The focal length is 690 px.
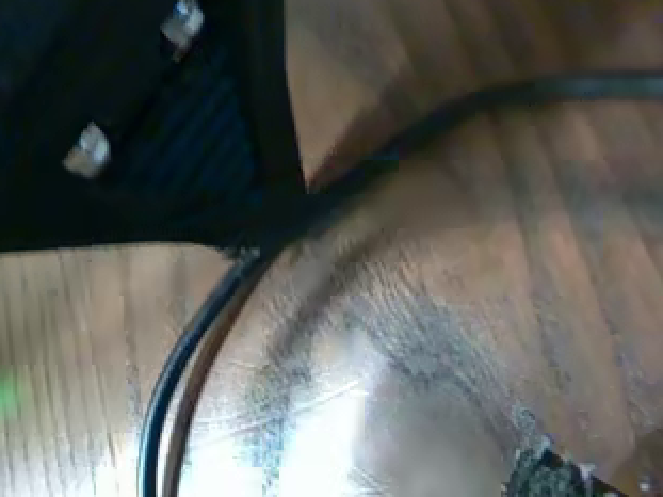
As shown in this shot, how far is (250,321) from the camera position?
0.15 metres

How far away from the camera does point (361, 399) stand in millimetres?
138

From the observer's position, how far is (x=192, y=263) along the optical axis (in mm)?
162

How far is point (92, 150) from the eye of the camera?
0.305 feet

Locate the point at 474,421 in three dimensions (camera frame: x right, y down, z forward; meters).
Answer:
(0.024, 0.030, 0.128)

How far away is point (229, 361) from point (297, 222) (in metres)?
0.03

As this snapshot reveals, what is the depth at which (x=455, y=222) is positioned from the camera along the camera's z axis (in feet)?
0.45

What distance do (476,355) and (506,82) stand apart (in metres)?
0.05

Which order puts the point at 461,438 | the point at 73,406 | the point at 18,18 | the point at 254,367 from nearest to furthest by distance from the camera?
1. the point at 18,18
2. the point at 461,438
3. the point at 254,367
4. the point at 73,406

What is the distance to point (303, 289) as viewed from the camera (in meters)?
0.15

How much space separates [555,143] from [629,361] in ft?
0.13

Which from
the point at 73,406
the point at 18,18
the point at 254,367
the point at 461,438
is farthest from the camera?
the point at 73,406

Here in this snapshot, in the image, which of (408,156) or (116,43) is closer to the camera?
(116,43)

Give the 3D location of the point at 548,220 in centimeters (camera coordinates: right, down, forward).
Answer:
(3.7, -0.5, 13.0)

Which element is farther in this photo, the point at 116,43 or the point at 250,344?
the point at 250,344

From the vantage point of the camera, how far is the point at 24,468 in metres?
0.17

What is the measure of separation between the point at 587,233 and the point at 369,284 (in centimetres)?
3.9

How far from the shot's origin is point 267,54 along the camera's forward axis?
10.9 cm

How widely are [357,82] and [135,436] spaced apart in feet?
0.32

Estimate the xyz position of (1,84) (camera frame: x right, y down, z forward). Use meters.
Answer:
(-0.036, -0.018, 0.072)

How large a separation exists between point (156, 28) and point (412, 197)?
0.07 metres

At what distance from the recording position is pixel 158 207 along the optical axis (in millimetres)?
113

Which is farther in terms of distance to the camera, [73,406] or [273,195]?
[73,406]
